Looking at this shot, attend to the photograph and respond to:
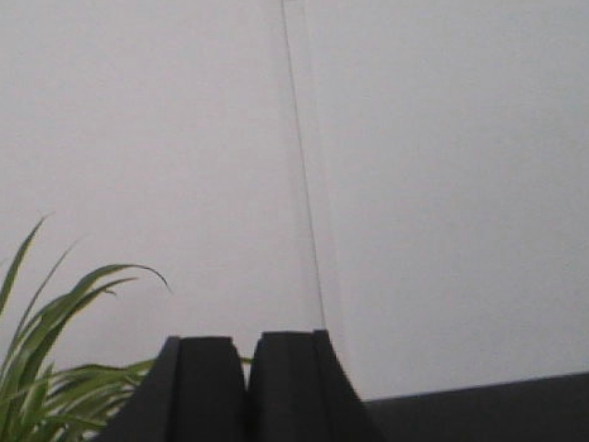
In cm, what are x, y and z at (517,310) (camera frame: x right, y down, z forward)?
(30.8, 12.4, 90.1)

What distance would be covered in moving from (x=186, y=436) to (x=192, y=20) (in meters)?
0.770

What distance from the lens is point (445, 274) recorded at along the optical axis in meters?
0.882

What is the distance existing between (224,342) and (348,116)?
74.5 centimetres

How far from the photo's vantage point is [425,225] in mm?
868

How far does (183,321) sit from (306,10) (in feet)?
1.461

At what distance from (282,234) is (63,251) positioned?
29.6 cm

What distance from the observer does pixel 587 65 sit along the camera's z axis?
856 millimetres

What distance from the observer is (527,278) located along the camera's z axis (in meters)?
0.895

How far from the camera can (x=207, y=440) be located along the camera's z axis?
9.0 centimetres

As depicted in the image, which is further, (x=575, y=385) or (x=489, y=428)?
(x=575, y=385)

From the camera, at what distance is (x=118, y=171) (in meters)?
0.812

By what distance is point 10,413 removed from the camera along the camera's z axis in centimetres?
48.9

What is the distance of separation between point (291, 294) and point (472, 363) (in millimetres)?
276

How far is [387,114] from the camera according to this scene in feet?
2.755

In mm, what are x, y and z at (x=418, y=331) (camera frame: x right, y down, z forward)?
(173, 155, 892)

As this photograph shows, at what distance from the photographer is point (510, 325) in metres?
0.904

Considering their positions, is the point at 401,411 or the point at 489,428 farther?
the point at 401,411

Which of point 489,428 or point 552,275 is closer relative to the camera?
point 489,428

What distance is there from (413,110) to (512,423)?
417 millimetres

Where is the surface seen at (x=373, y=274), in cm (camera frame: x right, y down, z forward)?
(10.8, 7.4, 87.2)
